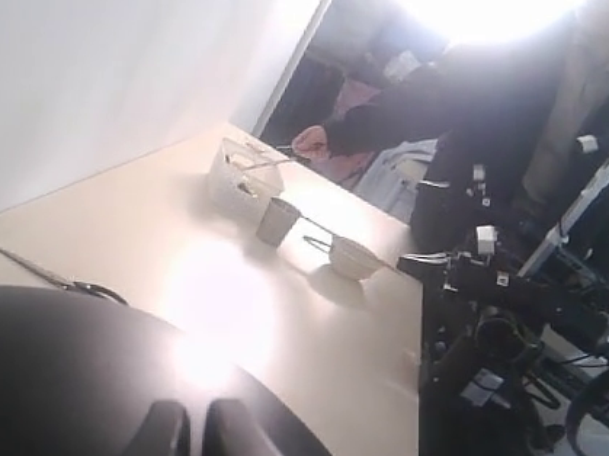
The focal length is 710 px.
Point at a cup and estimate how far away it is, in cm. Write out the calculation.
Pixel: (282, 214)
Endpoints: (267, 242), (288, 202)
Size in the image = √((288 − 267)² + (242 − 202)²) = 45 px
True size ≈ 7.8 cm
Depth = focal length × true size ÷ size in the image = 710 × 7.8 ÷ 45 = 123.1 cm
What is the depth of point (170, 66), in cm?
111.7
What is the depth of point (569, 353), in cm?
107.0
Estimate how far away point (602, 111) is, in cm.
126.4
